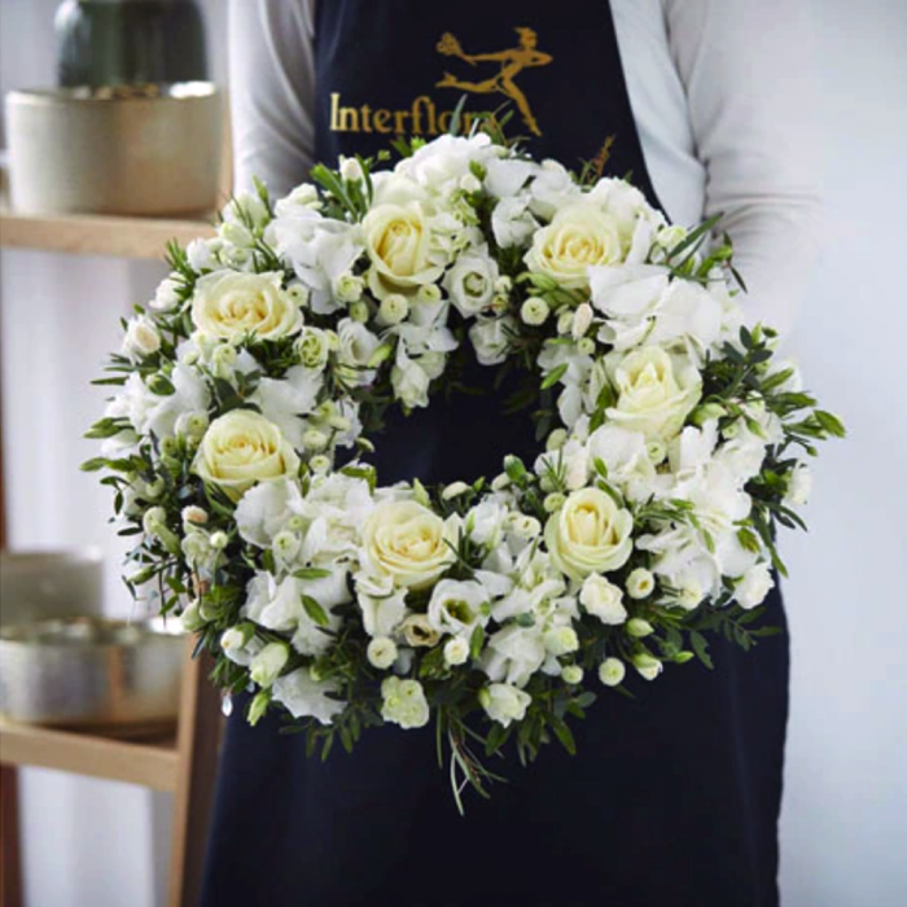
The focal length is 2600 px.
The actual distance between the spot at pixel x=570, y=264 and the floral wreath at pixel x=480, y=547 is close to 0.19 metres.
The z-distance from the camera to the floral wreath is 1.51 metres.
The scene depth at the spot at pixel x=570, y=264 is 1.57 metres.
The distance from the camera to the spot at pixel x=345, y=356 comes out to 1.60 metres.
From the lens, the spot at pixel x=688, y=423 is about 1.55 metres away.
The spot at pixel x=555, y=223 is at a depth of 1.59 metres.
